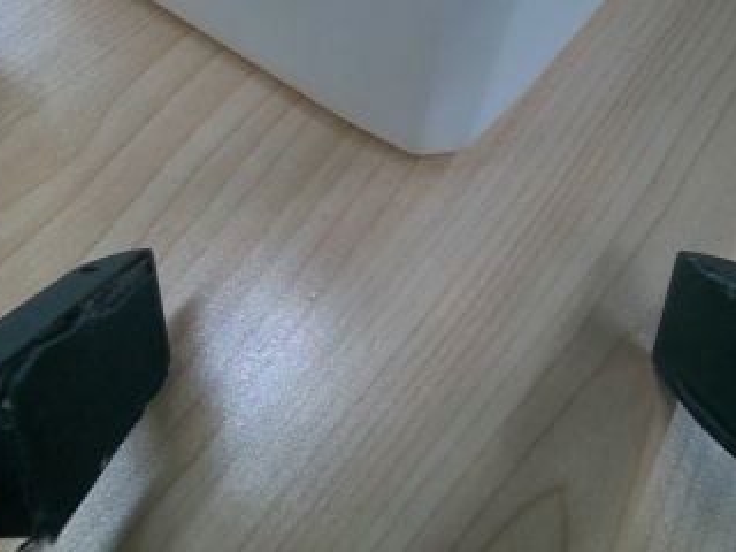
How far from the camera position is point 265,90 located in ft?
0.407

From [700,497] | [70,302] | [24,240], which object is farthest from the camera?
[24,240]

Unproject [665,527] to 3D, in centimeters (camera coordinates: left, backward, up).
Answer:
(-5.3, -8.6, -4.5)

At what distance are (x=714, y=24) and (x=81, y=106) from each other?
16.7cm

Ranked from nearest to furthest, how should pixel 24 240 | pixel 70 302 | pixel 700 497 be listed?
pixel 70 302, pixel 700 497, pixel 24 240

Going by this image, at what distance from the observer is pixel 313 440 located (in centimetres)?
9.3

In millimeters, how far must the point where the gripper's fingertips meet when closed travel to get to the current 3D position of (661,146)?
67

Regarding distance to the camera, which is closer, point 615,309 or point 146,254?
point 146,254

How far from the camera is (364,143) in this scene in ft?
0.387

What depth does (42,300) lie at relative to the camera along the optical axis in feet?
0.224

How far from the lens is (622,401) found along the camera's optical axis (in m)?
0.095

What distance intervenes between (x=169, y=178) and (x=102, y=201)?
1.5cm

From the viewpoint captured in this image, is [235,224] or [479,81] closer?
[479,81]

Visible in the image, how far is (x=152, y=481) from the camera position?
90 mm

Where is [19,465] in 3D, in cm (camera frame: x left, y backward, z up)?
(3.9, -5.7, -2.1)

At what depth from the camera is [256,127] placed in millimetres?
120

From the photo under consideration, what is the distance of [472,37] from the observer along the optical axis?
0.242ft

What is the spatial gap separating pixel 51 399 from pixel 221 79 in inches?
3.60

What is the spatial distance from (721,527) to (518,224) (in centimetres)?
6.7

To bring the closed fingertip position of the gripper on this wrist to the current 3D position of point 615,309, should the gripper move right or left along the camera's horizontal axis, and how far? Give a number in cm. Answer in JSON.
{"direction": "right", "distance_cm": 3.9}

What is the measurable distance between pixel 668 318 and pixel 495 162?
0.170 ft

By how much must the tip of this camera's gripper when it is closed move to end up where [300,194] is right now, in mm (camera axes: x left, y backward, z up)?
(28, -1, 20)

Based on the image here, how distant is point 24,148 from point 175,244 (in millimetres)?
46

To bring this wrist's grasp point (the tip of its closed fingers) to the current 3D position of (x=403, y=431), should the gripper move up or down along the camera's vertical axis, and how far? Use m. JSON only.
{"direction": "down", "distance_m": 0.027}

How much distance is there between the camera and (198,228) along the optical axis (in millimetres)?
109

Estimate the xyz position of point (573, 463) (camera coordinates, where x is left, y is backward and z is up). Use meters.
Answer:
(-0.038, -0.091, -0.035)

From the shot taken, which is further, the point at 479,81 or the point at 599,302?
the point at 599,302
